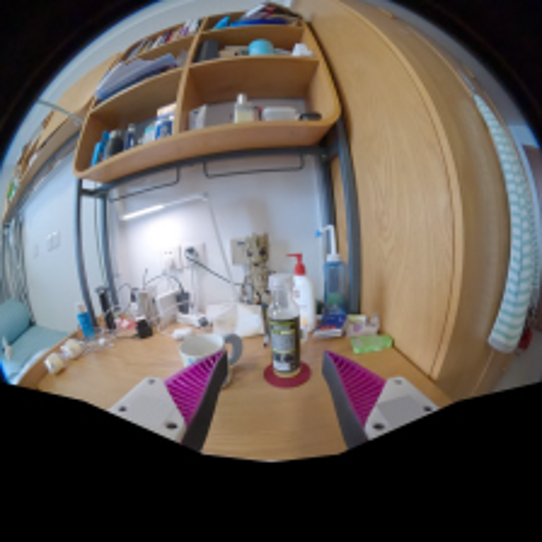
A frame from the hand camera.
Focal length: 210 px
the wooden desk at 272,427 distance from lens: 23.7 centimeters
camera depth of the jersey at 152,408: no jersey visible
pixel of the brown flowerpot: not in view
